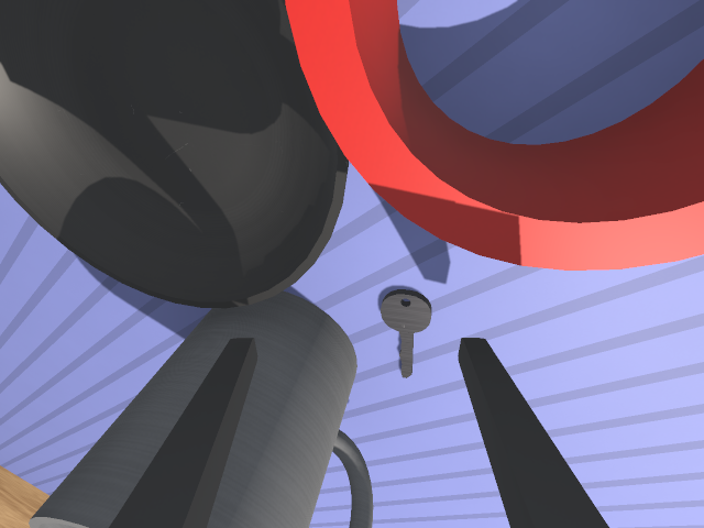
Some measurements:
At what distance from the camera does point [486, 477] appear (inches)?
7.9 inches or so.
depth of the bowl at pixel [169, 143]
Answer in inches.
Maybe 5.1 inches.
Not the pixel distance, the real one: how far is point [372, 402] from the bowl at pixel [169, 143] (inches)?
Roughly 5.9 inches.
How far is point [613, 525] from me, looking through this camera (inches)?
Point [613, 525] sits about 7.7 inches away.
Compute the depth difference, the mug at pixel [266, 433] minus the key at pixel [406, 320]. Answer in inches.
Estimated -1.3 inches.
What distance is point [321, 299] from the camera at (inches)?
I'd say 6.2 inches.
